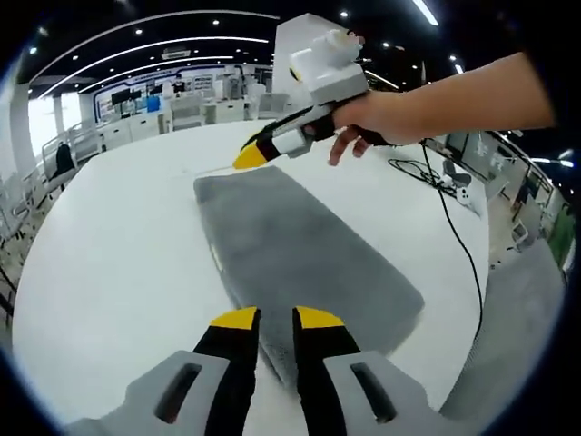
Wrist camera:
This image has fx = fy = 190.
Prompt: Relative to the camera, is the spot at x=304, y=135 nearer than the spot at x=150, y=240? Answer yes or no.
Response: Yes.

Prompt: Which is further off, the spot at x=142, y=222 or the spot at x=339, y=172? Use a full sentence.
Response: Comparing the spot at x=142, y=222 with the spot at x=339, y=172, the object at greater depth is the spot at x=339, y=172.

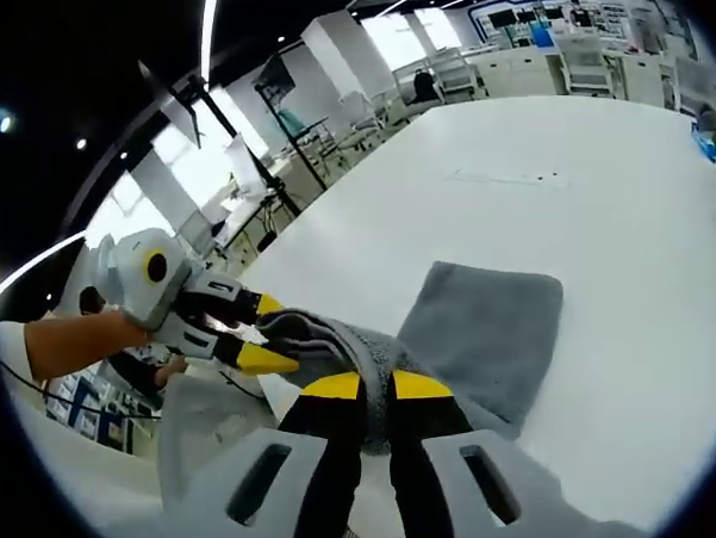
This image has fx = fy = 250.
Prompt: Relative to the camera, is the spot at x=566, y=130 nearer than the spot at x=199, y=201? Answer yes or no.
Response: Yes.

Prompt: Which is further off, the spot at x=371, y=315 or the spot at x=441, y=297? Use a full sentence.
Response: Comparing the spot at x=371, y=315 with the spot at x=441, y=297, the object at greater depth is the spot at x=371, y=315.

